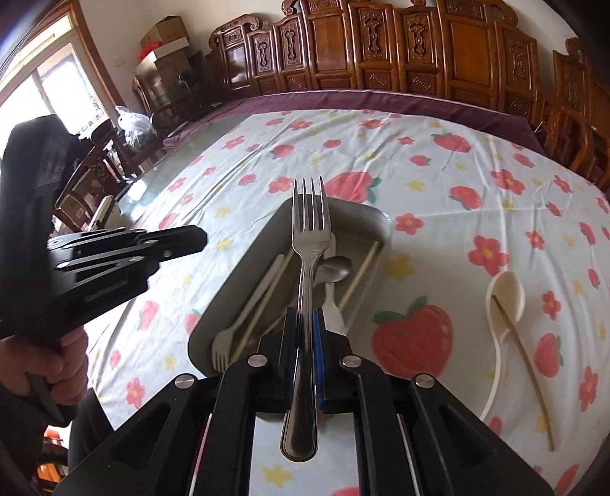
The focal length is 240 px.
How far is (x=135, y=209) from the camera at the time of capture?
0.501 metres

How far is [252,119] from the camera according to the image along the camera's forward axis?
0.622 meters

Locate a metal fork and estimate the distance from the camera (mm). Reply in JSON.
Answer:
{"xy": [309, 221], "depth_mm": 167}

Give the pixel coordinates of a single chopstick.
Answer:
[529, 367]

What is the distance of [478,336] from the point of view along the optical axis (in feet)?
0.552

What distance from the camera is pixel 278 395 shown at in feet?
0.221

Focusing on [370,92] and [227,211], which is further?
[370,92]

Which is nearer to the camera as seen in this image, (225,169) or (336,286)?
(336,286)

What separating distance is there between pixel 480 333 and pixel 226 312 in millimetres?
250

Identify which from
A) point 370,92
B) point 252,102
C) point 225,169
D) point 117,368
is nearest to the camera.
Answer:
point 117,368

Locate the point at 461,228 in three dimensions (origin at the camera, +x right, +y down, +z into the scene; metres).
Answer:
(0.194, -0.035, 0.239)

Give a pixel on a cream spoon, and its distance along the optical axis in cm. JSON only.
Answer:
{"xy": [504, 290], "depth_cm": 16.4}

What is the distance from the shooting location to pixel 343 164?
1.185 feet

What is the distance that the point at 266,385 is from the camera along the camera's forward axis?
0.072 metres

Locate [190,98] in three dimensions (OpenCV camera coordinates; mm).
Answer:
(-820, -1144, 1262)

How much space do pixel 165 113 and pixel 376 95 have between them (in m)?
1.375

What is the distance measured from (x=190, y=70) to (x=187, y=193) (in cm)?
149.7

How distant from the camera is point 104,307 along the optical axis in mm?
78

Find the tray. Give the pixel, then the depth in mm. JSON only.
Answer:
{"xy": [366, 211], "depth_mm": 226}

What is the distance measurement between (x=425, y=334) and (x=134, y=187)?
0.852 m

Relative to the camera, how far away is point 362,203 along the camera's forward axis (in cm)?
30.1
